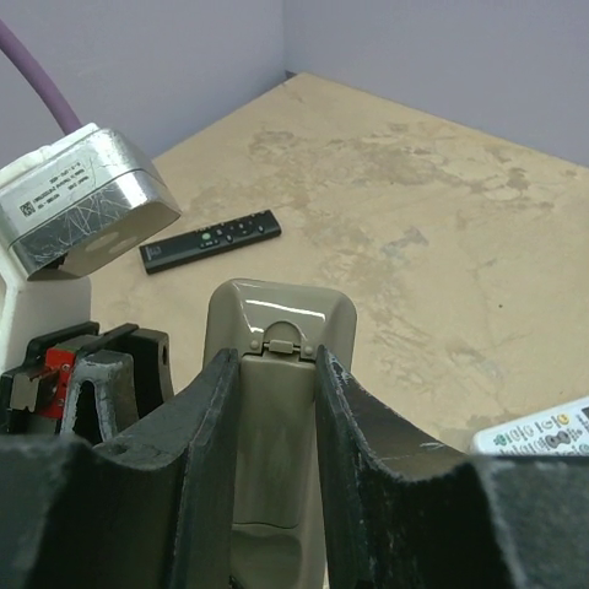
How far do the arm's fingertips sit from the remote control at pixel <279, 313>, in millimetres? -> 14 mm.
